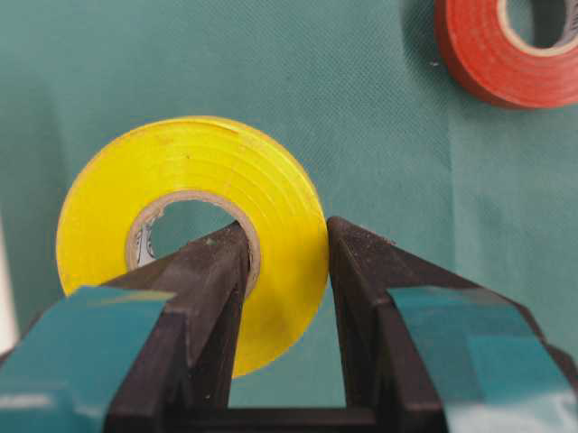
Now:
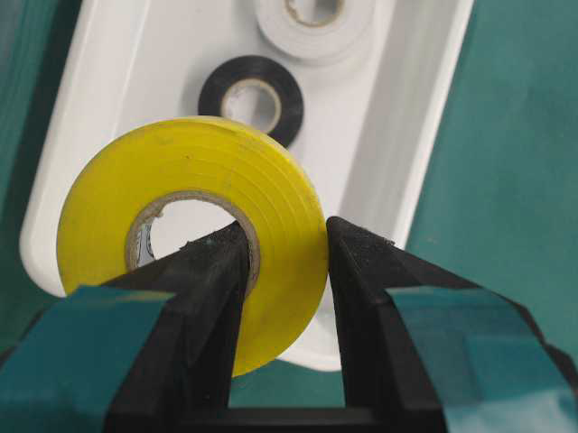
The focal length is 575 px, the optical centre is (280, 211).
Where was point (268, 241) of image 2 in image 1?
moved
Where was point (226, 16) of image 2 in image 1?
out of view
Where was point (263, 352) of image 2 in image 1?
moved
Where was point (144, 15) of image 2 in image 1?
out of view
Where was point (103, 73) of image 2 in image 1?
out of view
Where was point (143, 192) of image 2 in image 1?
moved
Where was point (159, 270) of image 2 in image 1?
on the gripper
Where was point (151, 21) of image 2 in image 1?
out of view
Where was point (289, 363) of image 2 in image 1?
out of view
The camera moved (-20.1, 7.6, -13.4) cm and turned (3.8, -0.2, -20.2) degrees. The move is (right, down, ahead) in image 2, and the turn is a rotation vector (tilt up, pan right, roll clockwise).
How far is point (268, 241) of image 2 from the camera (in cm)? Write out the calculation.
Match in image 1: it moved, so can't triangulate
Depth by eye ~ 15.3 cm
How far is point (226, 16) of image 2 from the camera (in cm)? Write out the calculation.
Match in image 1: out of view, so can't triangulate
Depth by eye ~ 37.8 cm
